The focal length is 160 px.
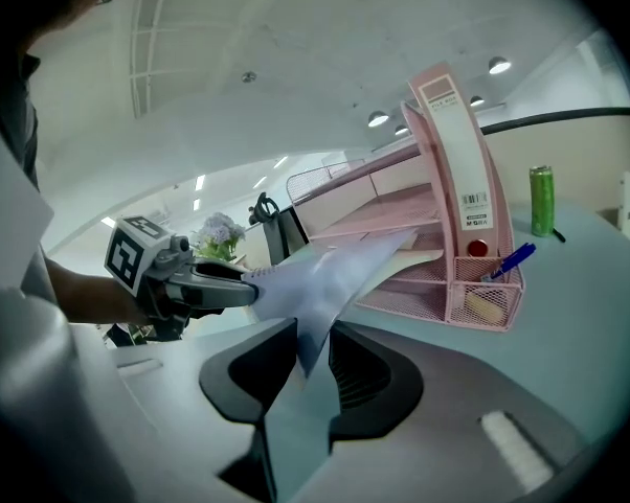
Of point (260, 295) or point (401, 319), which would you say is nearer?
point (260, 295)

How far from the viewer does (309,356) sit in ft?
0.333

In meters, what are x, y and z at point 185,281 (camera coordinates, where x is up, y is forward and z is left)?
(-0.034, 0.139, 0.137)

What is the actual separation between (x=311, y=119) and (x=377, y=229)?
4124 mm

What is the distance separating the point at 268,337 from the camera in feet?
0.247

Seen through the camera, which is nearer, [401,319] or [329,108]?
[401,319]

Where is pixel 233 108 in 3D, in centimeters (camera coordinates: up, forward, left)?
(244.3, 192.3, 140.1)

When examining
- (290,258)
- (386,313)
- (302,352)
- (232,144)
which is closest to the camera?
(302,352)

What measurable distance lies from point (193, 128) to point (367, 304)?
3147 millimetres

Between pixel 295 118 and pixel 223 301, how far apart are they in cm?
391.0

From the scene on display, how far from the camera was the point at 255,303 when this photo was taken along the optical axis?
0.536 feet

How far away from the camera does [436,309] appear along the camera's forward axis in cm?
21.0

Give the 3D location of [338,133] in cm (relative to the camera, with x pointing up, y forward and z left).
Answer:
(331.8, 374.8, -66.6)

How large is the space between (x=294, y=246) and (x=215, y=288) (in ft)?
3.079

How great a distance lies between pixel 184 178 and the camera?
73.84 inches

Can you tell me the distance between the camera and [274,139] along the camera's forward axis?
107.76 inches

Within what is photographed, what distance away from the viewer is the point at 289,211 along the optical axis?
3.347ft

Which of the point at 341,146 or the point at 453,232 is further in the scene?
the point at 341,146

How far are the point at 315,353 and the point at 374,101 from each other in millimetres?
5788

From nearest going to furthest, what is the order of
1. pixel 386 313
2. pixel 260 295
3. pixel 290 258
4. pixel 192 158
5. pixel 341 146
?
pixel 260 295, pixel 386 313, pixel 290 258, pixel 192 158, pixel 341 146

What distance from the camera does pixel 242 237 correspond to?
40.2cm

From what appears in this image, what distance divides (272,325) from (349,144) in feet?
18.187

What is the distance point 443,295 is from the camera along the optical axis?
0.736 feet
